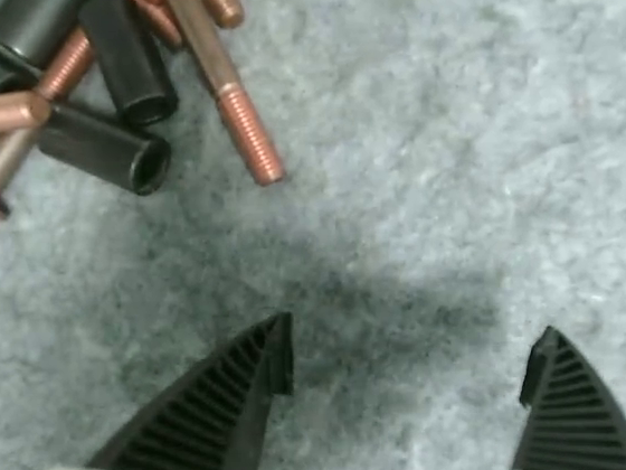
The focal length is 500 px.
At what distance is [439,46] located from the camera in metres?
0.148

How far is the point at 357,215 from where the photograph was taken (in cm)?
14.3

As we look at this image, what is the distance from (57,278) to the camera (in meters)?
0.151

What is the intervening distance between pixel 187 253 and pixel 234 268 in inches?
0.58

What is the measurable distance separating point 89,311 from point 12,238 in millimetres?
34

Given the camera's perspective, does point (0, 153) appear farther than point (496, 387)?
Yes

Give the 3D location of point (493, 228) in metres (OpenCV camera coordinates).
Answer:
(0.050, -0.002, 0.137)

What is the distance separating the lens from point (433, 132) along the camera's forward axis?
0.144 metres

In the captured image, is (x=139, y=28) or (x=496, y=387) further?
(x=139, y=28)

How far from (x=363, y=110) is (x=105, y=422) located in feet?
0.375

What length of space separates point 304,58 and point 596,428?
0.121 m

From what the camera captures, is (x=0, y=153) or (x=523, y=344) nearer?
(x=523, y=344)

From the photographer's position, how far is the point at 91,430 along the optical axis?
142 mm

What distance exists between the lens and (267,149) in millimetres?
144

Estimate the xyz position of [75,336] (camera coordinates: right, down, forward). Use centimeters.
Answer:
(-6.8, 2.9, 14.8)

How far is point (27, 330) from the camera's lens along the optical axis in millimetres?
150

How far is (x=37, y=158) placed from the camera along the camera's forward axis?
15.9cm

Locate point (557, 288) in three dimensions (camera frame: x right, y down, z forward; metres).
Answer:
(0.065, 0.014, 0.133)

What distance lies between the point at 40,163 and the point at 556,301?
15.6cm

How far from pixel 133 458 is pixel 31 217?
4.09 inches

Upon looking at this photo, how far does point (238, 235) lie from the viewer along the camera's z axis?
14.7 cm
